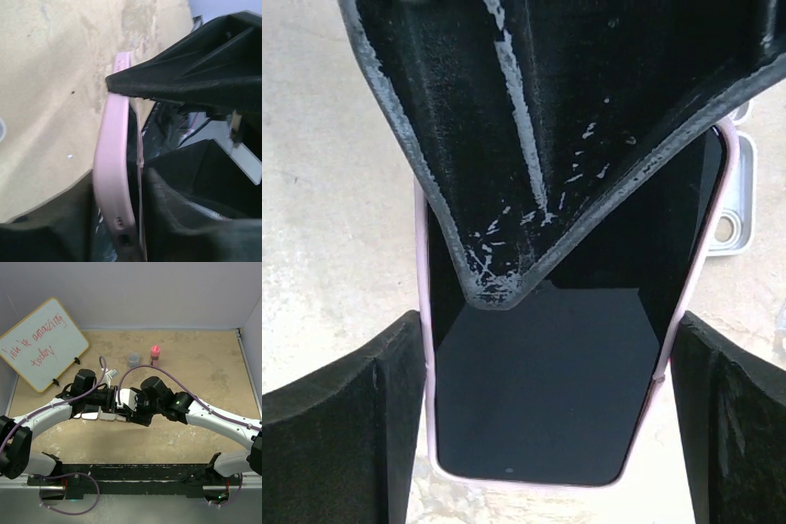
Q1. Looking at this frame, how far are the fingertips from the black slab phone at (544, 406)?
A. 1.7 centimetres
B. 2.9 centimetres
A1. B

